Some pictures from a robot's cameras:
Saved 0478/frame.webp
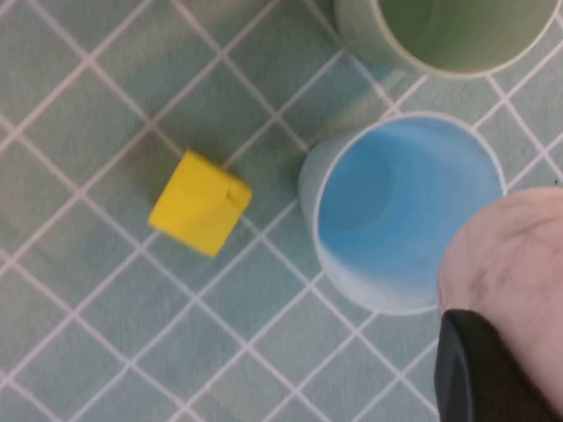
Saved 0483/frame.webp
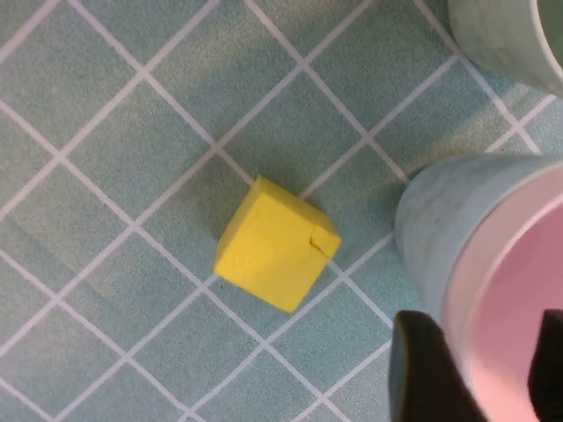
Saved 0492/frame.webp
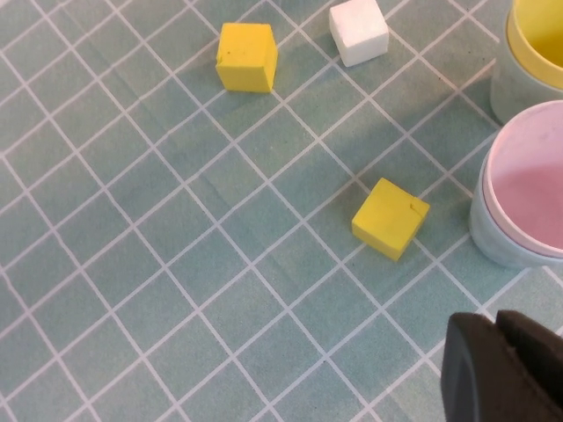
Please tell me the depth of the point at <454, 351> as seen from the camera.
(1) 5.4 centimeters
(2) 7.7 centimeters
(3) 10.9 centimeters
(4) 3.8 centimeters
3
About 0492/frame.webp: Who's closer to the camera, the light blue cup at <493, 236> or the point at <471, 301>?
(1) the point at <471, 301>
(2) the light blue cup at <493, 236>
2
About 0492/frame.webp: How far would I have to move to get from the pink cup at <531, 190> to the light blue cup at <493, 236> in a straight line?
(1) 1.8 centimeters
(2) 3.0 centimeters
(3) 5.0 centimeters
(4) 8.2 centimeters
4
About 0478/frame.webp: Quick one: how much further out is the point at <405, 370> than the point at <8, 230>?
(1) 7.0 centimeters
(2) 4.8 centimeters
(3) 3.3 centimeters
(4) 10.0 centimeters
2
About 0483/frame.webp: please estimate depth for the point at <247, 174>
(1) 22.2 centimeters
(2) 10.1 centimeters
1
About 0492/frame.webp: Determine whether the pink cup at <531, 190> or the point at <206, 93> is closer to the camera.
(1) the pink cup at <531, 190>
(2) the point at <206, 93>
1
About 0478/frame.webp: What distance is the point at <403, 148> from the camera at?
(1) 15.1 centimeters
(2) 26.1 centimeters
2
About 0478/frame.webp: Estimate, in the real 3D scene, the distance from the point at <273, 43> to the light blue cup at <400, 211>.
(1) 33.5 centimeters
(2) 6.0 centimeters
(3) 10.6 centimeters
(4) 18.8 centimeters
3
